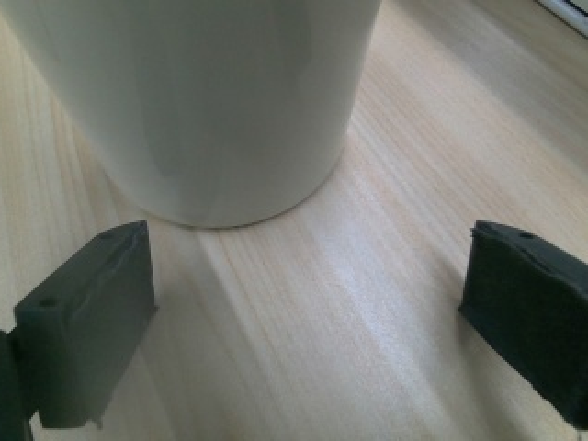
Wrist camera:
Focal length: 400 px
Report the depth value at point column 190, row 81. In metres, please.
around 0.069 m
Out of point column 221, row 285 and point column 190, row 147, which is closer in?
point column 190, row 147
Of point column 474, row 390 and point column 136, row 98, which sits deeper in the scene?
point column 474, row 390
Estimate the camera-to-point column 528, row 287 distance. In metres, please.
around 0.074 m
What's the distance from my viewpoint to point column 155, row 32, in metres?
around 0.059 m
